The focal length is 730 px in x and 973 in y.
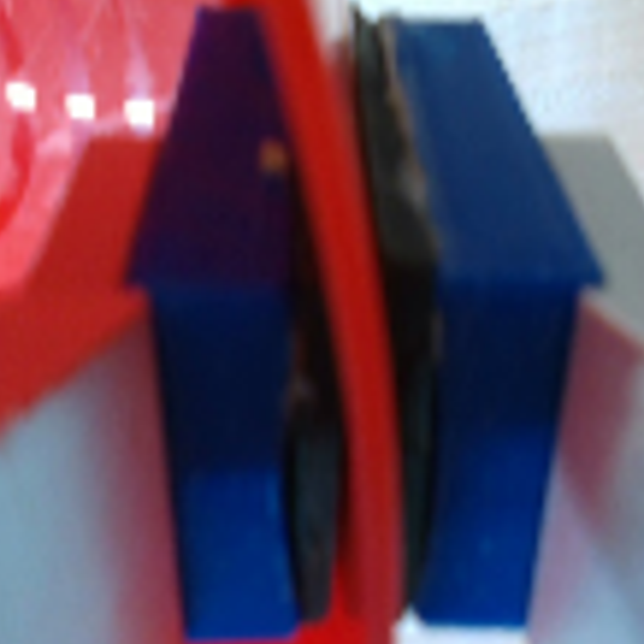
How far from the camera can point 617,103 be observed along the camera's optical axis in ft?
1.042

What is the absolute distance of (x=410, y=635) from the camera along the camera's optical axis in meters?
0.458

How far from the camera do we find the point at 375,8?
300mm

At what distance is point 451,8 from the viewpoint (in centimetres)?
30.2

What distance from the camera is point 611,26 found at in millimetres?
304

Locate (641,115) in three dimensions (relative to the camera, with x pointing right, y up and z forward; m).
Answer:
(0.139, 0.067, 0.320)

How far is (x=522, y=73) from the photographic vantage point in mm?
310

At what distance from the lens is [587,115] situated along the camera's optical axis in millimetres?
319

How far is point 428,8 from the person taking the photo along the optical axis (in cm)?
30.2

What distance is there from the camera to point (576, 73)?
311 millimetres
